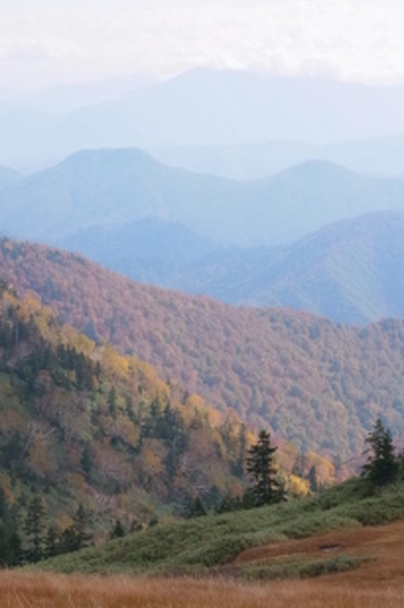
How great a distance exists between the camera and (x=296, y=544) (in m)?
32.7

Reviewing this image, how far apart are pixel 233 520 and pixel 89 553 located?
24.0ft

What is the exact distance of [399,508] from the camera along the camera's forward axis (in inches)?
1549

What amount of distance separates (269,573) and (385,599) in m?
11.8

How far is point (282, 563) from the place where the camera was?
27319 millimetres

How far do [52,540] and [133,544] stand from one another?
33.7m

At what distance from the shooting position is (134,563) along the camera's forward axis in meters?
38.5

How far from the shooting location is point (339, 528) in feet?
122

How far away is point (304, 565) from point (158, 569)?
8313 mm

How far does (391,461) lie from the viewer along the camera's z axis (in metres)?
48.5

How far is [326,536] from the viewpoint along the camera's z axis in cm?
3293

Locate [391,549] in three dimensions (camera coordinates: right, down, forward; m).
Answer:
(5.59, 7.34, 27.45)

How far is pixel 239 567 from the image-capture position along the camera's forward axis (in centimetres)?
2883

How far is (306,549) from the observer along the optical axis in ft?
102

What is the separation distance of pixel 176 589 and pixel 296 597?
2101 mm

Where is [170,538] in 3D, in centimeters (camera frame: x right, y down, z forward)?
(-145, 1088, 4239)

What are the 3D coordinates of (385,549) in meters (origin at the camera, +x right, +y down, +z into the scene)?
(5.43, 7.35, 27.49)
